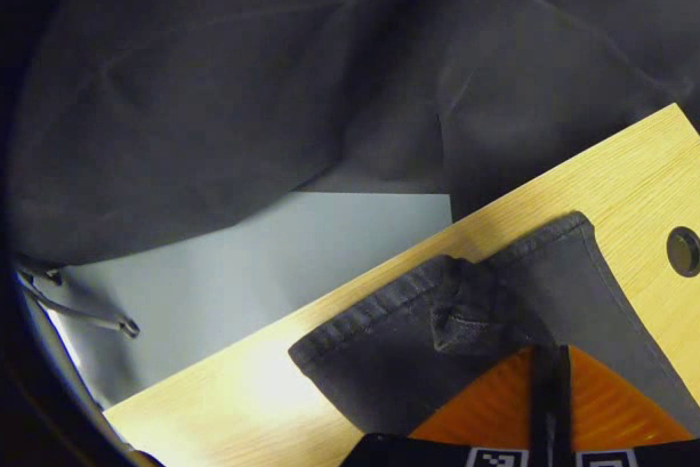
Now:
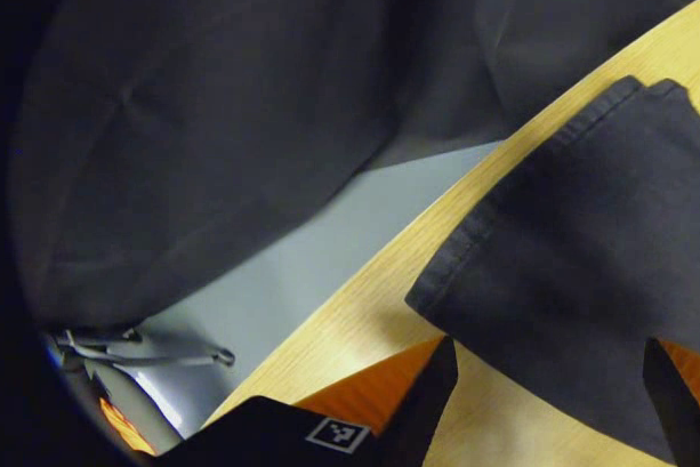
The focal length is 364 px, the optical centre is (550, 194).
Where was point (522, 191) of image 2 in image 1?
moved
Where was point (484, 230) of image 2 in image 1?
moved
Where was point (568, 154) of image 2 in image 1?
moved
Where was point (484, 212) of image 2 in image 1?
moved
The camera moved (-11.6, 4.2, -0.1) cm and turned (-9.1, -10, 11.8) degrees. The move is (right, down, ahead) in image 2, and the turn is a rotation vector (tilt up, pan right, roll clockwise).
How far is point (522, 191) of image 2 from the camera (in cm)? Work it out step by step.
Match in image 1: it moved, so can't triangulate
Depth ~ 23.0 cm
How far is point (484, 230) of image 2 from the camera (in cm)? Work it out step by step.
Match in image 1: it moved, so can't triangulate
Depth ~ 22.1 cm
